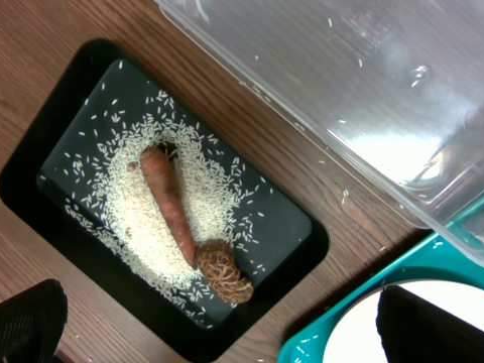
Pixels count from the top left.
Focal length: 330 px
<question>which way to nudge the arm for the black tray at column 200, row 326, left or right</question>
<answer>left</answer>
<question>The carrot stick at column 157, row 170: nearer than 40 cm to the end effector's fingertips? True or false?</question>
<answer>True</answer>
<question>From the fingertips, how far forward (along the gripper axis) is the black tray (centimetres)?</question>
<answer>17.4</answer>
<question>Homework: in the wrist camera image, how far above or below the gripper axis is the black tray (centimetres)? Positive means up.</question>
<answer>-21.8</answer>
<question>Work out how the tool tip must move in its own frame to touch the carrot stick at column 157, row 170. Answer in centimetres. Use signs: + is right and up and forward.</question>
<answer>(-5.8, -4.8, 19.8)</answer>
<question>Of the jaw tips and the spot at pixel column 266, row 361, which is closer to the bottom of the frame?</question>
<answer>The spot at pixel column 266, row 361</answer>
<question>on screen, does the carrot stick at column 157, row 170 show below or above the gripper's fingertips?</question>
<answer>Above</answer>
